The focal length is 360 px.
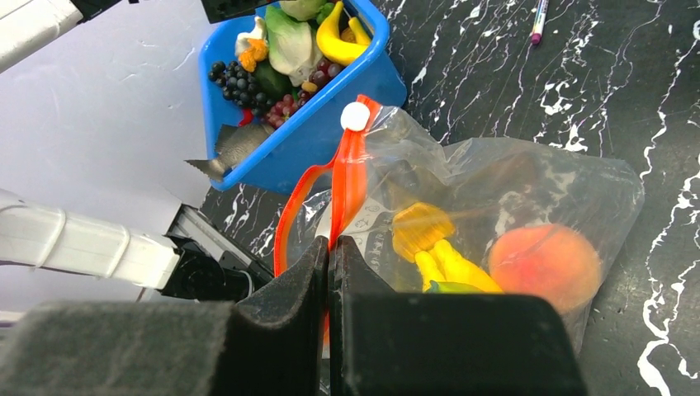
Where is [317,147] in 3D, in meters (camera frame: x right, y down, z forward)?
(-0.045, -0.074, 0.485)

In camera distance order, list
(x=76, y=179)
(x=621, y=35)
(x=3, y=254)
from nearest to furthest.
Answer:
1. (x=3, y=254)
2. (x=621, y=35)
3. (x=76, y=179)

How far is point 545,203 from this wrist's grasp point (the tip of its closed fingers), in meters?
0.272

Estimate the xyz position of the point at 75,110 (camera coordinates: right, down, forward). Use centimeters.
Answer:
(-46.0, -15.2, 59.3)

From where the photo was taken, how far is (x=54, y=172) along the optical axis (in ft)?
1.967

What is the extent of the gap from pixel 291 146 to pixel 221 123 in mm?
178

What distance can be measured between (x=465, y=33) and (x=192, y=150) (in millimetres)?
565

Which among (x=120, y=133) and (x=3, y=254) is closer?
(x=3, y=254)

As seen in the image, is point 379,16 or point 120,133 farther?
point 120,133

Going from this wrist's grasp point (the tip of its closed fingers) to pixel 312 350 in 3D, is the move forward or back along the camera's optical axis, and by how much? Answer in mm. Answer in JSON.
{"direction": "back", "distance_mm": 58}

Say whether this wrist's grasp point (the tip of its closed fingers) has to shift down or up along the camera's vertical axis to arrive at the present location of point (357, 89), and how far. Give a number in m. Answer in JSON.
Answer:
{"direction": "up", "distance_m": 0.151}

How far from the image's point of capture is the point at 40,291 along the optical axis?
0.636m

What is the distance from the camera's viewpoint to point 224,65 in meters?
0.637

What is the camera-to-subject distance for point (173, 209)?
75.8 centimetres

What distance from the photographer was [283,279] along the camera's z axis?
0.098 m

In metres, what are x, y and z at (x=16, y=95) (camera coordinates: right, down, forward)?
(-0.509, -0.162, 0.541)

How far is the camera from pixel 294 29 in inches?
22.76

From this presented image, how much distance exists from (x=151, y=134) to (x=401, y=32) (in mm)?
497

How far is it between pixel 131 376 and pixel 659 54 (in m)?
0.461

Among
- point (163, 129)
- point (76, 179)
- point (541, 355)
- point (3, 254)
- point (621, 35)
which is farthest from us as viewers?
point (163, 129)

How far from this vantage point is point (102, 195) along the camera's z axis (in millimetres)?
660

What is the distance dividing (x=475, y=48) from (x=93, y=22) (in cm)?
59.6

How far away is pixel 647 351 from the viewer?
26.9 cm

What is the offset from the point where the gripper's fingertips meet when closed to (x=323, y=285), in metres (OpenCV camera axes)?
(-0.001, 0.011, -0.028)

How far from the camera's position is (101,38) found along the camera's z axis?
1.923 feet

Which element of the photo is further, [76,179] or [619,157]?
[76,179]

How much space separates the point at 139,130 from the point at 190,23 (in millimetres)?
223
